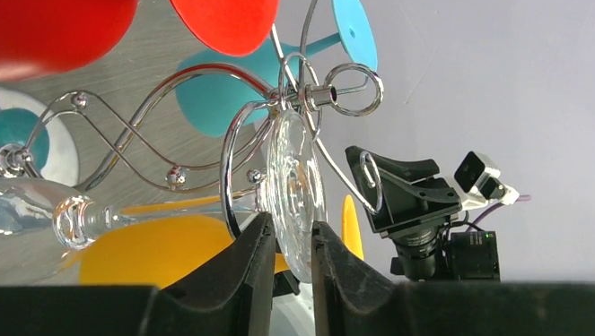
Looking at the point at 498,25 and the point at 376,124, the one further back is the point at 376,124.
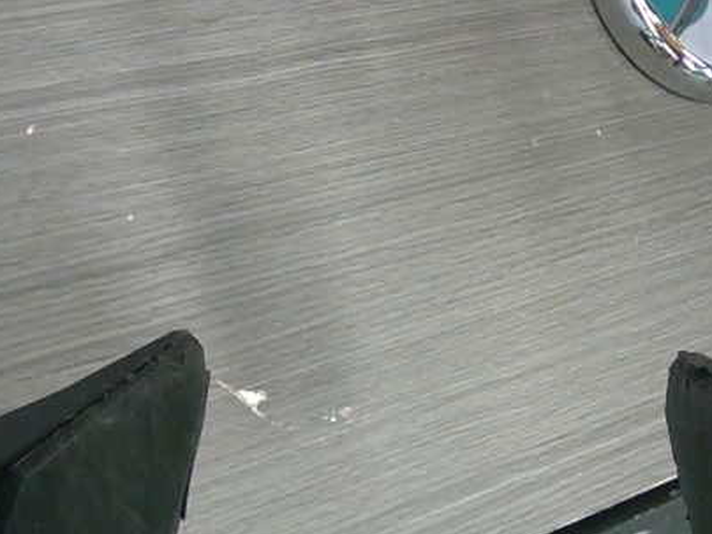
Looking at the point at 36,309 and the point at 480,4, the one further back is the point at 480,4.
